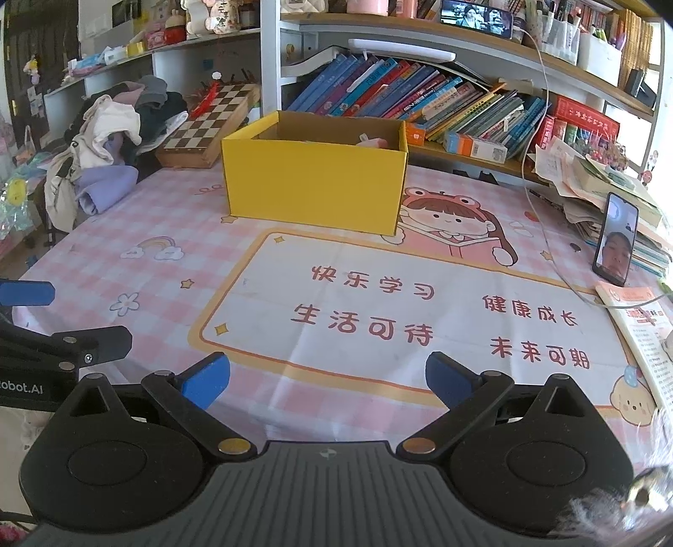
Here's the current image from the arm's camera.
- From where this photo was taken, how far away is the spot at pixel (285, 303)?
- Approx. 12.2 in.
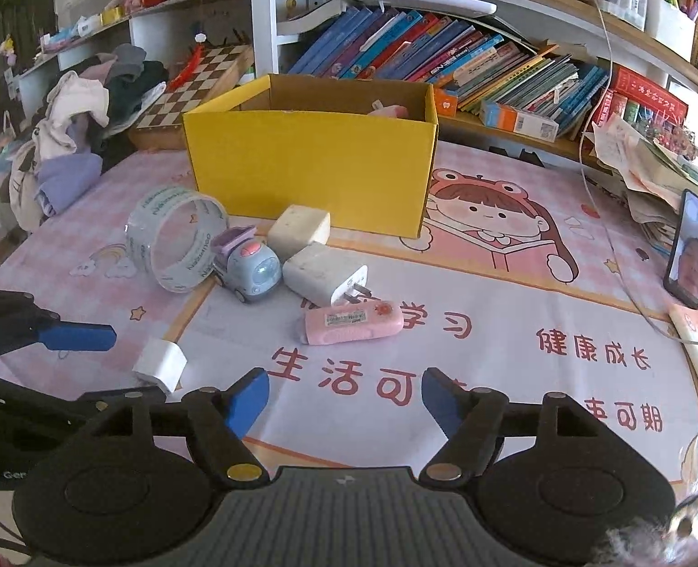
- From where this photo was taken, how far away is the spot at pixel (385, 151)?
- Approx. 10.5 in.
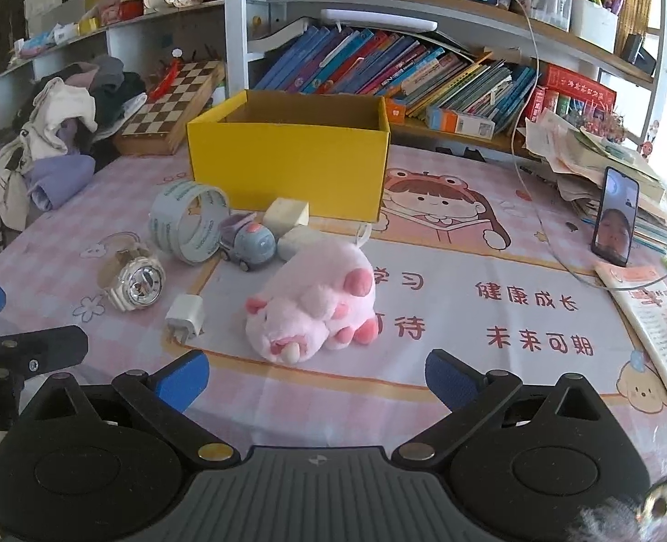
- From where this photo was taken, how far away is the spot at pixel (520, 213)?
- Approx. 18.8 in.
